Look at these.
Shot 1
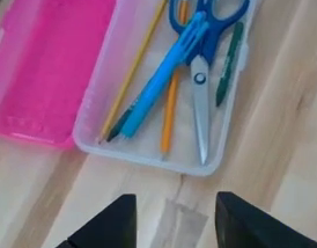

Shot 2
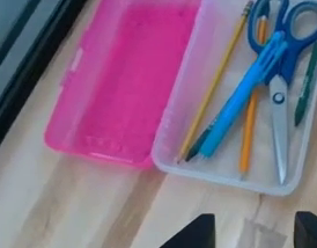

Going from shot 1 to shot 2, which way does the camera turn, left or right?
Left
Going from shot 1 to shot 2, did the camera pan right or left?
Left
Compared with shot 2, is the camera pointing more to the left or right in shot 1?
Right
